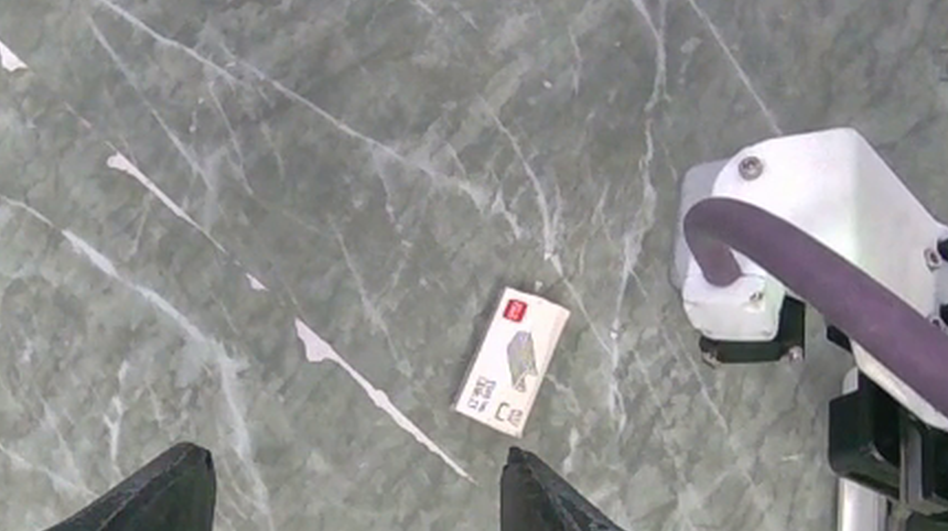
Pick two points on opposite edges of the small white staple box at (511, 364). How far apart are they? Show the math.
True size ~ 5.4 cm
Edges: (485, 425), (539, 299)
Apparent size = sqrt((539 - 485)**2 + (425 - 299)**2) = 137 px
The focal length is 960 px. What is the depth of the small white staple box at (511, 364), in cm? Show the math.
Distance = focal length * true size / apparent size = 960 * 5.4 / 137 = 37.8 cm
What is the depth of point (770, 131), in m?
0.398
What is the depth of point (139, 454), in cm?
40.8
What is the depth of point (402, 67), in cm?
41.5
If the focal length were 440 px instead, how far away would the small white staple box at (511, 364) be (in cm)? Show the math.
Distance = focal length * true size / apparent size = 440 * 5.4 / 137 = 17.3 cm
